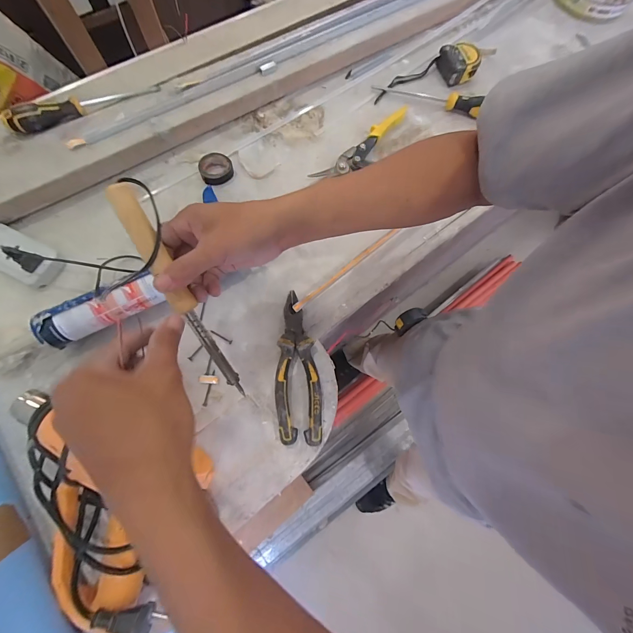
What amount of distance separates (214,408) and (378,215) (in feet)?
1.024

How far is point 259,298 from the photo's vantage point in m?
0.437

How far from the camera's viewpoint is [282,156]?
0.501 m

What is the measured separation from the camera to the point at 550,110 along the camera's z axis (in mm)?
227

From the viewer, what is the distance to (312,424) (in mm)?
379

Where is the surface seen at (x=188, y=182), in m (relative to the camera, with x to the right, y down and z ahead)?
(-0.213, -0.222, 0.482)

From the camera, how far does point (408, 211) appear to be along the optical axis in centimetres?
30.9

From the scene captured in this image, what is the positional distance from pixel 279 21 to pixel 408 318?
2.055ft

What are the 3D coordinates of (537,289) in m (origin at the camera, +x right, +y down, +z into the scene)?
(0.188, -0.023, 0.258)

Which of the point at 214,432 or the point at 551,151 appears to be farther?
the point at 214,432

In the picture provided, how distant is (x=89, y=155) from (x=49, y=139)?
0.059 metres

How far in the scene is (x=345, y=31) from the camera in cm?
53.4

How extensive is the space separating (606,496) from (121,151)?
2.109 ft

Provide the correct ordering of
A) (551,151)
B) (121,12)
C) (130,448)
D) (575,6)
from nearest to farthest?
(130,448) < (551,151) < (575,6) < (121,12)

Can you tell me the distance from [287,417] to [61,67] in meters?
1.558

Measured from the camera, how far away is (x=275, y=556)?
0.934 m

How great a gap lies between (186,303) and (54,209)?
1.244ft

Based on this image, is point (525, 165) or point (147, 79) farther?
point (147, 79)

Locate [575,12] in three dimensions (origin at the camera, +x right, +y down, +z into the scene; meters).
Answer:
(0.548, -0.645, 0.626)

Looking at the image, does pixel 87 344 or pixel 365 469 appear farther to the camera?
pixel 365 469

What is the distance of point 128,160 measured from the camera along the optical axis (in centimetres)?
45.0

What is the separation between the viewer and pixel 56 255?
41.0 centimetres

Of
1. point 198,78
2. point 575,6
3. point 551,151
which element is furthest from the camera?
point 575,6
